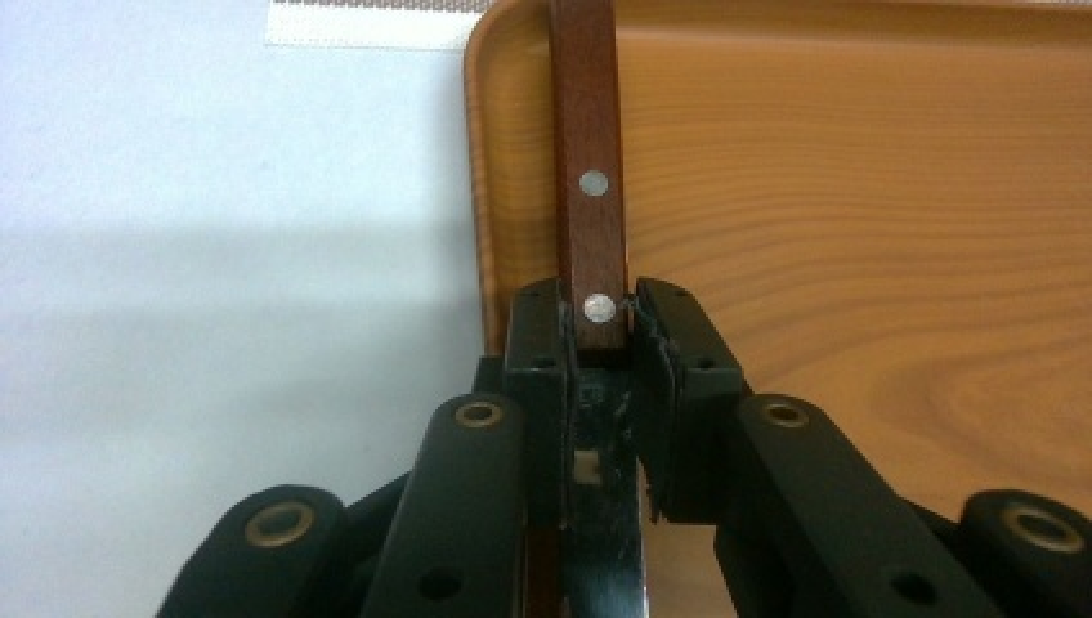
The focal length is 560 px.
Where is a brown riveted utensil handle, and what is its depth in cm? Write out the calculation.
Pixel: (578, 45)
Opposite edges: (558, 180), (620, 177)
Size in the image = √((620 − 558)² + (180 − 177)²) = 62 px
Actual size ≈ 1.1 cm
Distance from the camera = focal length × actual size / size in the image = 560 × 1.1 / 62 = 9.9 cm
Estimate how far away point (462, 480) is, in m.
0.060
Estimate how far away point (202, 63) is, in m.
0.141
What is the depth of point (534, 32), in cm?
14.8
